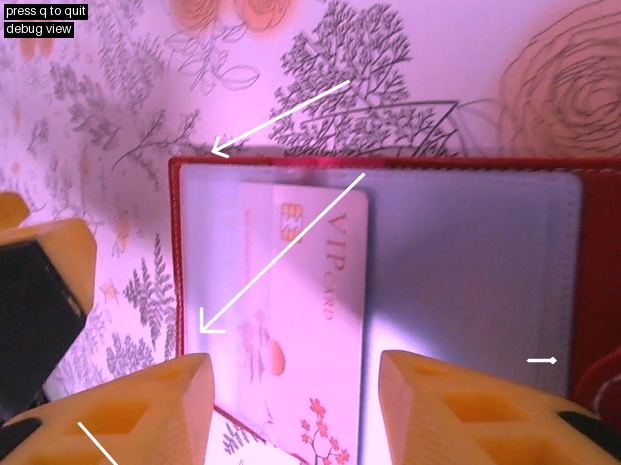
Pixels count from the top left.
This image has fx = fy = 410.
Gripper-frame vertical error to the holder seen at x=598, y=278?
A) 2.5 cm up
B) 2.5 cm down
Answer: A
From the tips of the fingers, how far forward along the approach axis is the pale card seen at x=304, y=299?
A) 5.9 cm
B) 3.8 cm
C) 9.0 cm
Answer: B
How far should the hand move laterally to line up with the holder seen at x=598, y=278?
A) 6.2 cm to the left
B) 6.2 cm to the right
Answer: B
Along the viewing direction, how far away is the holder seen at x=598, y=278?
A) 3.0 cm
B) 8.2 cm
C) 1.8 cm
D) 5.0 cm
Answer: B
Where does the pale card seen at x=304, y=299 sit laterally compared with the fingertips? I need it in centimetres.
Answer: 0.3 cm to the right
